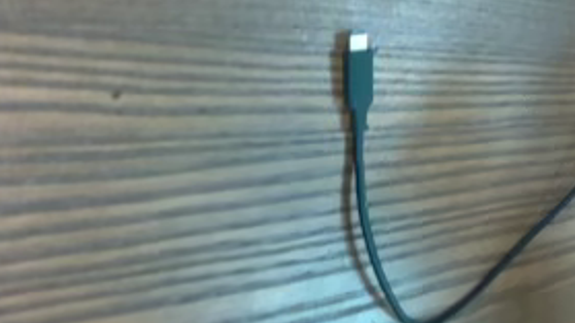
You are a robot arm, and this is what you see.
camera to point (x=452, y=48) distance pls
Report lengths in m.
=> Approx. 0.297 meters
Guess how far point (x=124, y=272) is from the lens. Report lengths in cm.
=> Approx. 24.5 centimeters
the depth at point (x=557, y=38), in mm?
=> Approx. 335 millimeters
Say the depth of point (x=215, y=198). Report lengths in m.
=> Approx. 0.255 meters
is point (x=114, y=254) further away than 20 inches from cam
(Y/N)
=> N
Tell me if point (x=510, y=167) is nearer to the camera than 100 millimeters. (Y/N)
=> N
